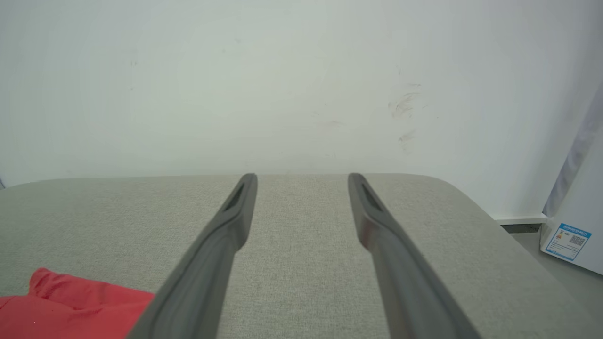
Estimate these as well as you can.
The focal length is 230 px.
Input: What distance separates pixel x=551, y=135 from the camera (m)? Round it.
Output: 0.62 meters.
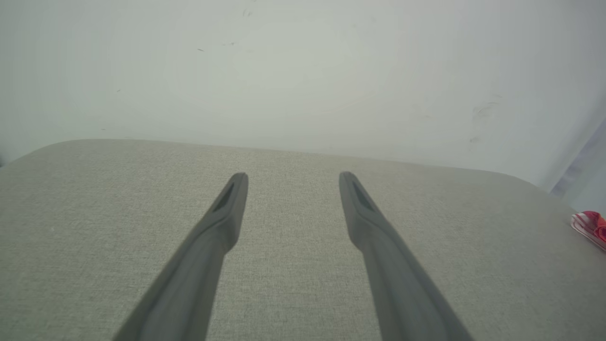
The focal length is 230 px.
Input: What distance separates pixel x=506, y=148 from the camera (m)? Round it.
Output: 0.79 meters.
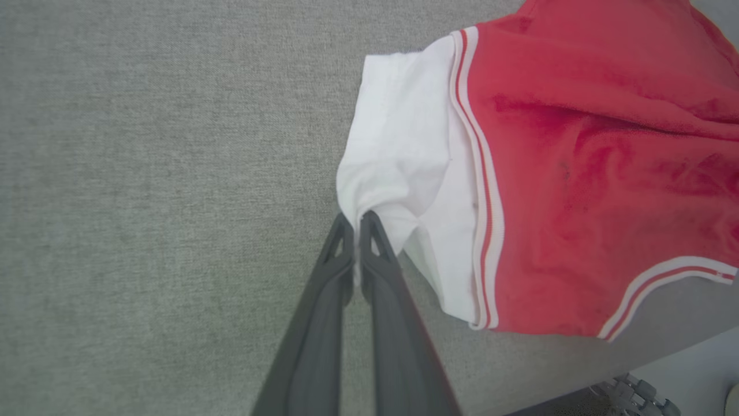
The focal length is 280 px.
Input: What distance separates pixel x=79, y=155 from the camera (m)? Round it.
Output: 0.12 meters.
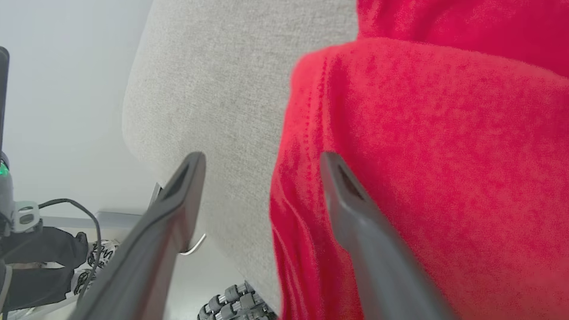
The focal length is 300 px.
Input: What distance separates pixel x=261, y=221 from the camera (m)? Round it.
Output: 0.20 meters.
